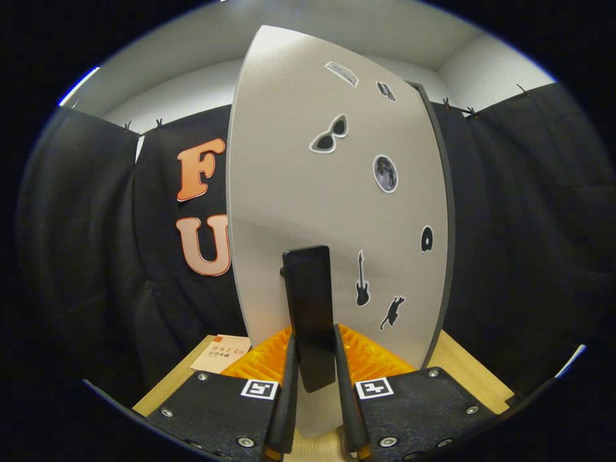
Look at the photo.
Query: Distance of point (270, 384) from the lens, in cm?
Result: approx. 6.4 cm
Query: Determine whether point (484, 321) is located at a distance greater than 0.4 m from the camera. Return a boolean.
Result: true
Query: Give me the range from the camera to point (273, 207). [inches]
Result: approx. 5.5 in
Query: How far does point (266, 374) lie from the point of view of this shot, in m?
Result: approx. 0.078 m
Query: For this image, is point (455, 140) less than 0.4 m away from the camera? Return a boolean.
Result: false
